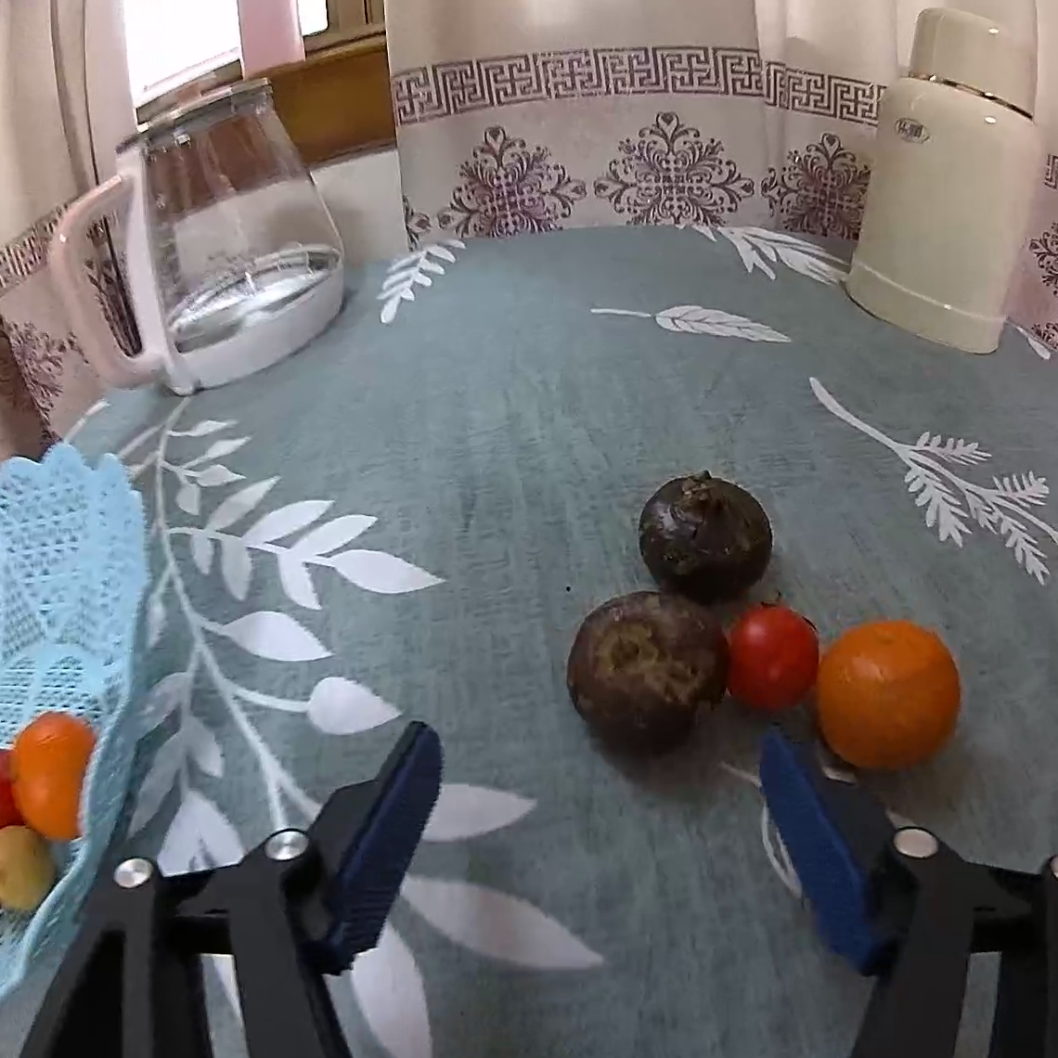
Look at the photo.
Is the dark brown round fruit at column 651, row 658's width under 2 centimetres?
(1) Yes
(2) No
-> (2)
